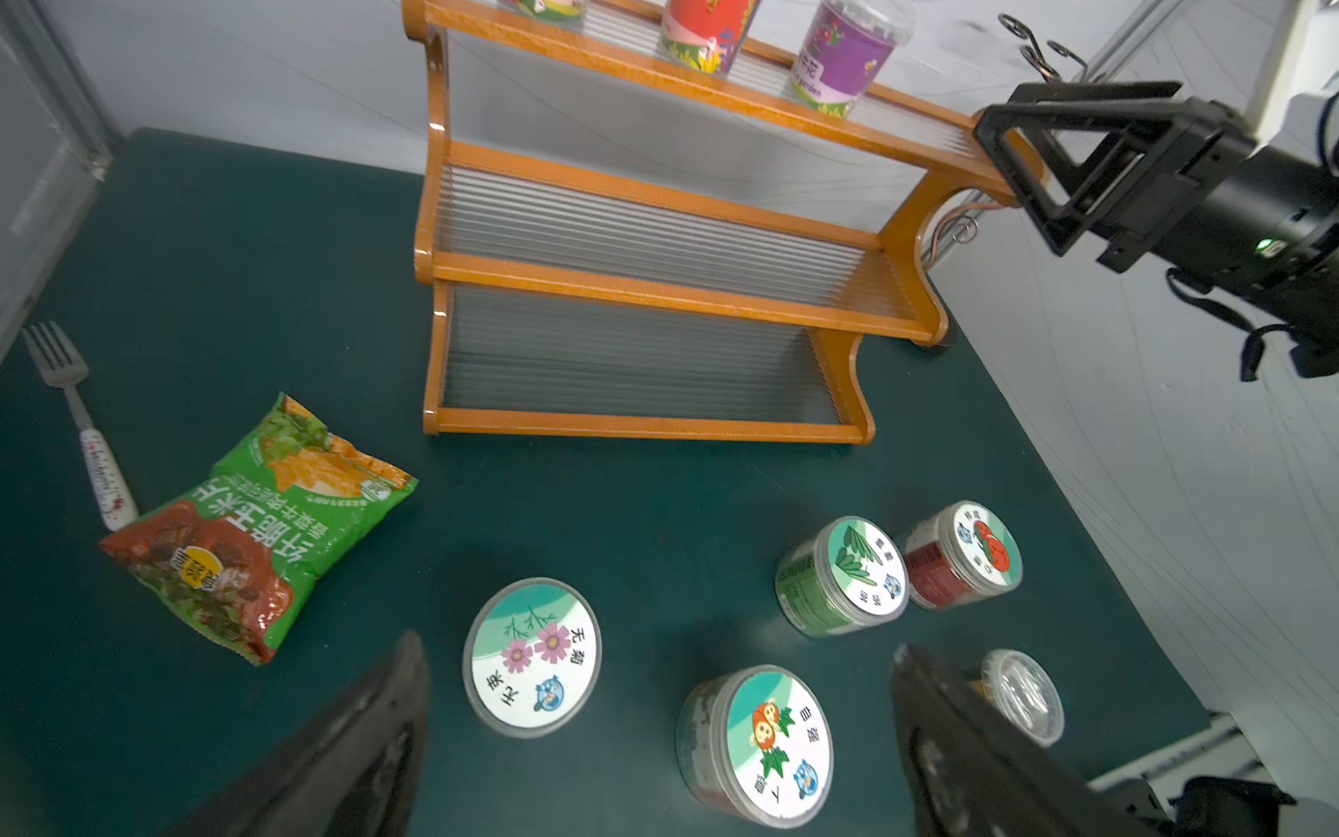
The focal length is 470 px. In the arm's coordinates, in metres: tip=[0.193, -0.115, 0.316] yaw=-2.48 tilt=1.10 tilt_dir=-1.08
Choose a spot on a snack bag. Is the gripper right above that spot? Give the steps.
Snack bag: pixel (234, 550)
Going straight down, the gripper lands at: (541, 723)
Error right in the image ≈ -0.202 m
Error up in the image ≈ 0.087 m
Image right, in the arm's axes = (cos(yaw), sin(yaw)) = (cos(-2.48), sin(-2.48)) = (-0.789, -0.614)
Image up, in the arm's axes = (-sin(yaw), cos(yaw)) = (0.614, -0.789)
Move = error right × image right + error up × image up = -0.202 × (-0.789, -0.614) + 0.087 × (0.614, -0.789) = (0.213, 0.055) m
Goal = tip + move = (0.193, -0.115) + (0.213, 0.055) = (0.406, -0.060) m
Distance to move = √(0.213² + 0.055²) = 0.220 m
Lined up (within 0.02 m)? 0.220 ≥ 0.02, so no
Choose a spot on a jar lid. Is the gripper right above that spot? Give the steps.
Jar lid: pixel (532, 646)
Going straight down, the gripper lands at: (541, 723)
Error right in the image ≈ -0.011 m
Error up in the image ≈ 0.036 m
Image right, in the arm's axes = (cos(yaw), sin(yaw)) = (cos(-2.48), sin(-2.48)) = (-0.789, -0.614)
Image up, in the arm's axes = (-sin(yaw), cos(yaw)) = (0.614, -0.789)
Move = error right × image right + error up × image up = -0.011 × (-0.789, -0.614) + 0.036 × (0.614, -0.789) = (0.031, -0.022) m
Goal = tip + move = (0.193, -0.115) + (0.031, -0.022) = (0.224, -0.137) m
Distance to move = √(0.031² + (-0.022)²) = 0.038 m
Lined up (within 0.02 m)? 0.038 ≥ 0.02, so no
